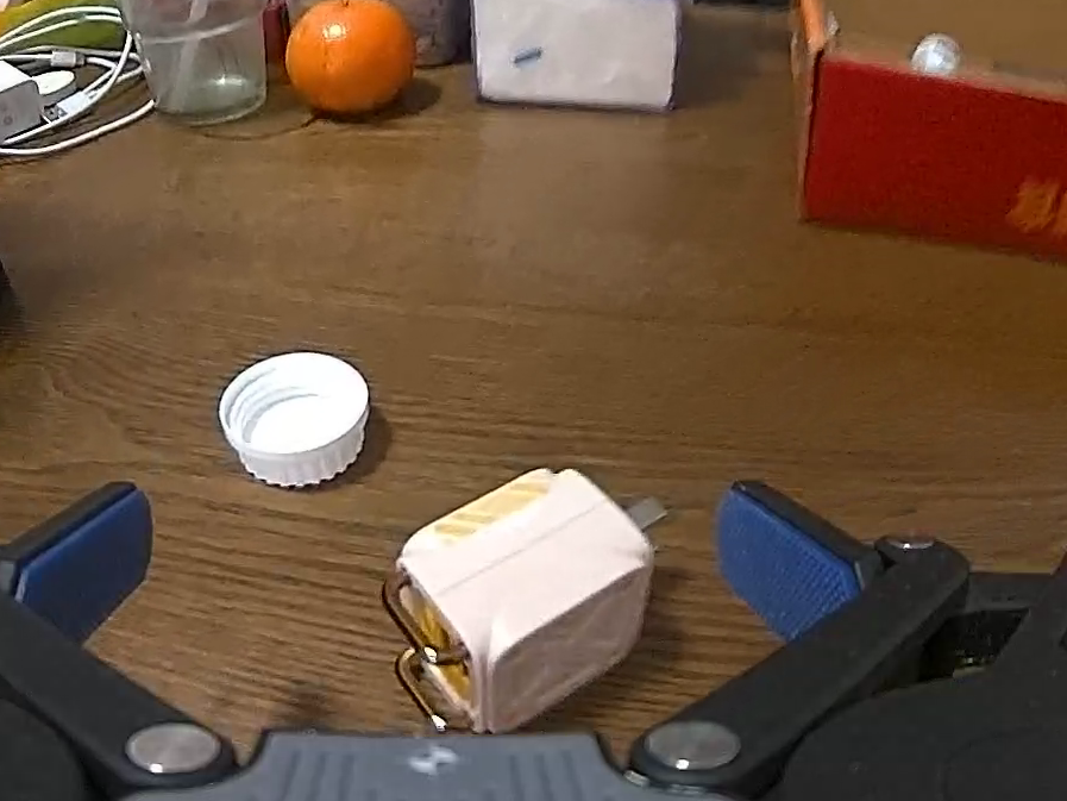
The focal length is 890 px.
Question: If columns are counted from the image's left edge, is the white bottle cap at 296,419's column number minus the white plug adapter's negative or positive?
[A] negative
[B] positive
Answer: [A]

Question: A guess about which side of the white bottle cap at 296,419 the white plug adapter is on turned out correct. Which side was guessed, right or left?
[A] right
[B] left
Answer: [A]

Question: If the two were slid sideways, each keeping its distance from the camera, until they overlapped in the picture, which of the white plug adapter or the white bottle cap at 296,419 would be partly hidden?
[A] the white plug adapter
[B] the white bottle cap
Answer: [B]

Question: In a coordinate system for this image where y increases upward, would the white bottle cap at 296,419 get a higher y value than the white plug adapter?
[A] yes
[B] no
Answer: [A]

